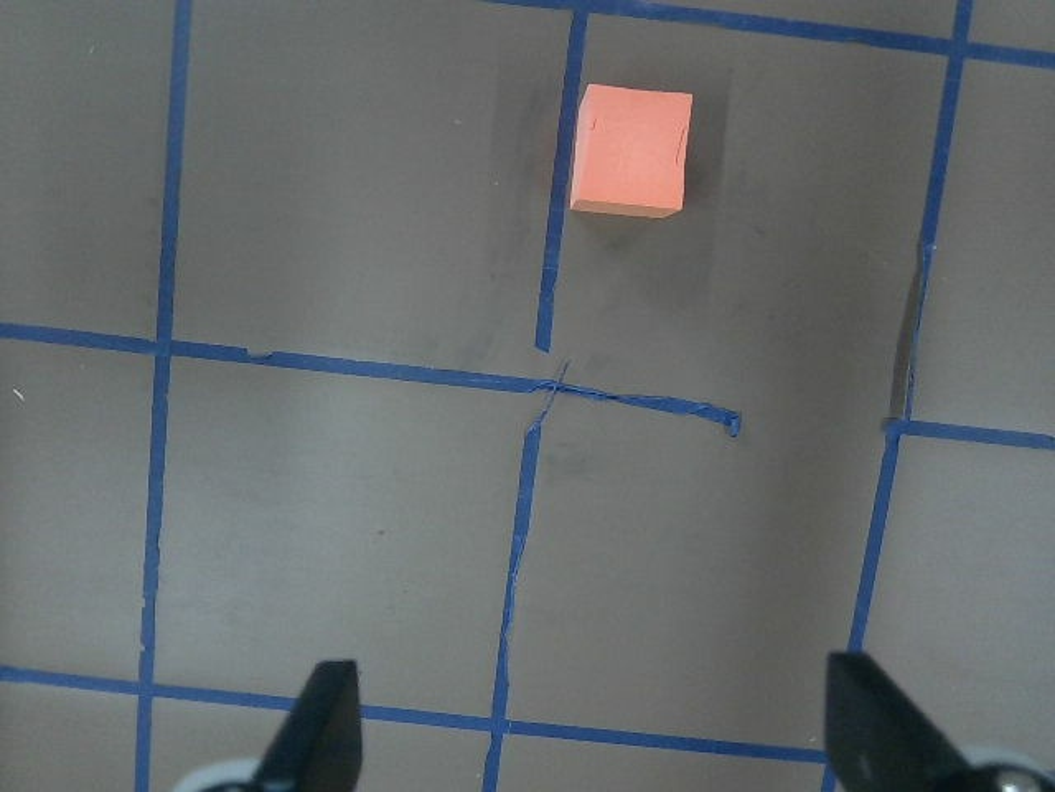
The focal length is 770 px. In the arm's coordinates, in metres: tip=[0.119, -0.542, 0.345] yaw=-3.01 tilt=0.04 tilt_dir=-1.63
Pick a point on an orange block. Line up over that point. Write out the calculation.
Orange block: pixel (632, 132)
Where the gripper would land: (547, 445)
Error right in the image ≈ 0.048 m
Error up in the image ≈ 0.183 m
Image right, in the arm's axes = (cos(yaw), sin(yaw)) = (cos(-3.01), sin(-3.01)) = (-0.991, -0.131)
Image up, in the arm's axes = (-sin(yaw), cos(yaw)) = (0.131, -0.991)
Move = error right × image right + error up × image up = 0.048 × (-0.991, -0.131) + 0.183 × (0.131, -0.991) = (-0.024, -0.188) m
Target = tip + move = (0.119, -0.542) + (-0.024, -0.188) = (0.095, -0.730) m
Length of the move = √((-0.024)² + (-0.188)²) = 0.190 m
Lined up to begin with (within 0.02 m)? 0.190 ≥ 0.02, so no
